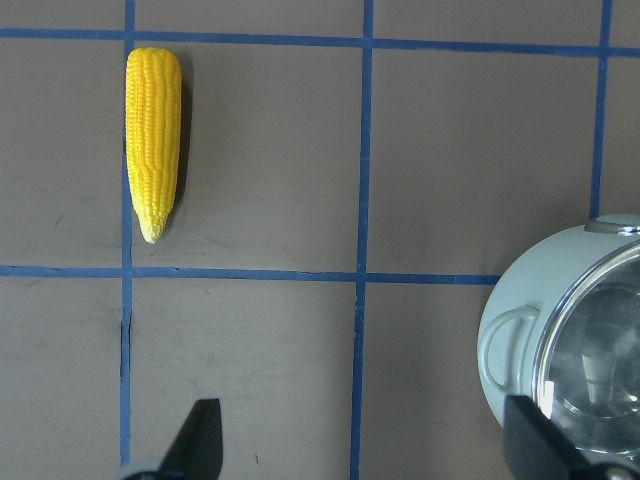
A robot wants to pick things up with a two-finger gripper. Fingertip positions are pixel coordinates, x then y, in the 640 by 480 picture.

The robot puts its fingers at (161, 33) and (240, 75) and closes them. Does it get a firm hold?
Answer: No

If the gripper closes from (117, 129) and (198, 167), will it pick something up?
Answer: Yes

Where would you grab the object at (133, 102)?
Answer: [[125, 149], [192, 150]]

